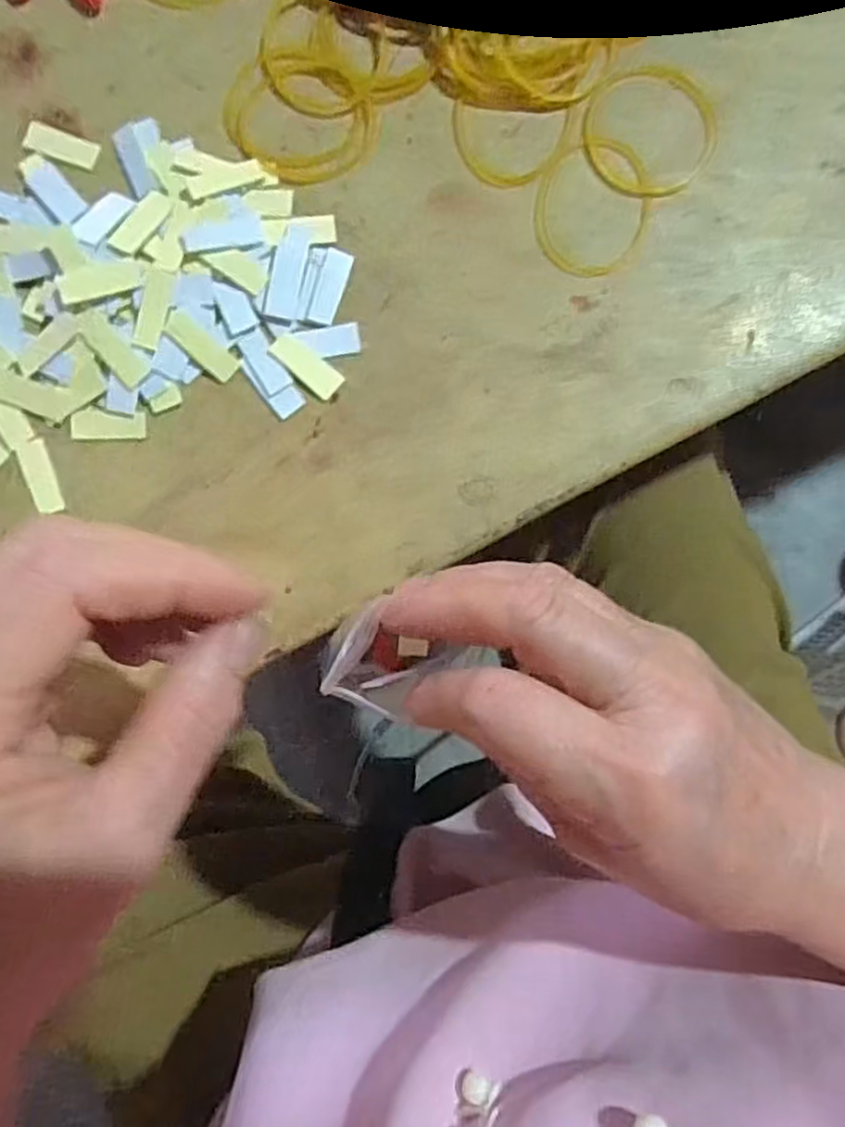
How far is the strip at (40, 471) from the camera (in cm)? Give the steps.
Opposite edges: (27, 441), (54, 513)
Real size ~ 2.8 cm
Size in the image = sqrt((54 - 27)**2 + (513 - 441)**2) = 77 px
Focal length ~ 740 px
Distance = focal length * real size / size in the image = 740 * 2.8 / 77 = 26.9 cm
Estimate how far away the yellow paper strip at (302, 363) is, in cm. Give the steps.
Opposite edges: (273, 341), (336, 393)
Real size ~ 3.0 cm
Size in the image = sqrt((336 - 273)**2 + (393 - 341)**2) = 82 px
Distance = focal length * real size / size in the image = 740 * 3.0 / 82 = 27.1 cm
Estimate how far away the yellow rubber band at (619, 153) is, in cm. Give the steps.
Opposite edges: (581, 133), (716, 133)
Real size ~ 5.0 cm
Size in the image = 716 - 581 = 135 px
Distance = focal length * real size / size in the image = 740 * 5.0 / 135 = 27.4 cm
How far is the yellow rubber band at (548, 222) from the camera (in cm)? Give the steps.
Opposite edges: (537, 182), (636, 250)
Real size ~ 4.5 cm
Size in the image = sqrt((636 - 537)**2 + (250 - 182)**2) = 120 px
Distance = focal length * real size / size in the image = 740 * 4.5 / 120 = 27.8 cm
